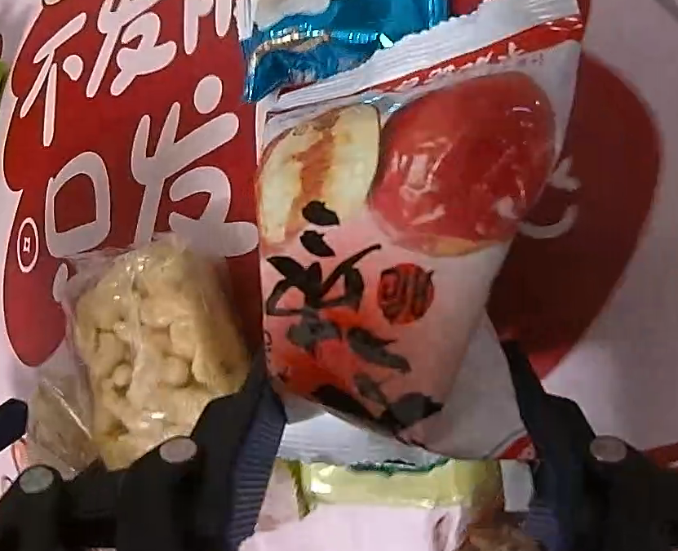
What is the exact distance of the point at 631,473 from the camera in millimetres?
66

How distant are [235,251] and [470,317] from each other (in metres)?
0.112

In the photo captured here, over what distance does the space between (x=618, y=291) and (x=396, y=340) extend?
79mm

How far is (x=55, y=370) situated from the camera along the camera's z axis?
0.222 meters

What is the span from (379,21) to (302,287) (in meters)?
0.096

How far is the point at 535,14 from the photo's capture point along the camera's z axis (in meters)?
0.088

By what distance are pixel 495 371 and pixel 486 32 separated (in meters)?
0.071

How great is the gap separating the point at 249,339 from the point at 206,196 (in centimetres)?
5.7

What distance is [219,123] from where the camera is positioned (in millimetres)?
186

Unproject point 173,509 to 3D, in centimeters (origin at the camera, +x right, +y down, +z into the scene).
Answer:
(-2.6, 3.7, 6.9)

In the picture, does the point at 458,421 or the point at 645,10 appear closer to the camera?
the point at 458,421

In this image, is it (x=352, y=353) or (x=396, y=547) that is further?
(x=396, y=547)

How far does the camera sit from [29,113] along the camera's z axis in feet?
0.824

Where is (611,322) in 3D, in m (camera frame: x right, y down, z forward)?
(0.076, 0.015, 0.126)

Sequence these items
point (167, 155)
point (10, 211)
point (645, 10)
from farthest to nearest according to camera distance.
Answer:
1. point (10, 211)
2. point (167, 155)
3. point (645, 10)

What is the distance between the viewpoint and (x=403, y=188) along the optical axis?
0.086m

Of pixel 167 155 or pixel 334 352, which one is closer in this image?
pixel 334 352

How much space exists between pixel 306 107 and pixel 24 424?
21.5 cm

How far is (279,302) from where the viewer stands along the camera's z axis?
99 mm

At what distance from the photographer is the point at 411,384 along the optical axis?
0.288ft

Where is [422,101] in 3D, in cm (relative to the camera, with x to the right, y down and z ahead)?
(1.6, -3.3, 9.1)

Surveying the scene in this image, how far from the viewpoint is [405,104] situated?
0.304 feet

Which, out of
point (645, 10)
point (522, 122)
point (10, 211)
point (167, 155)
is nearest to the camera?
point (522, 122)
